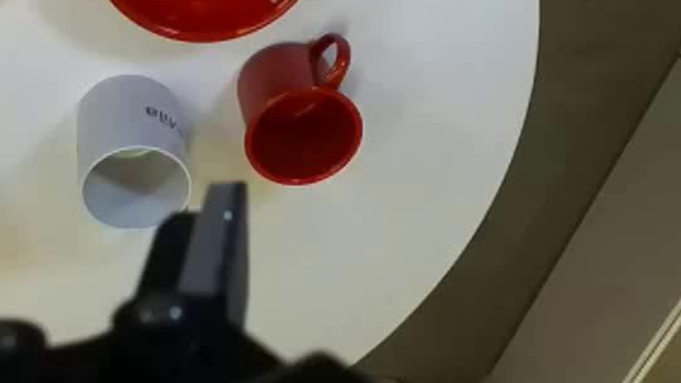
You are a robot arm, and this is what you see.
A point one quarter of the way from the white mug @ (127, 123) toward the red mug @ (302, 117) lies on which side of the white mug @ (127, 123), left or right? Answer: Right
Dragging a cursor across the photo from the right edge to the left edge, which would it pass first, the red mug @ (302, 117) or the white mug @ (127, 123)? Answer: The red mug
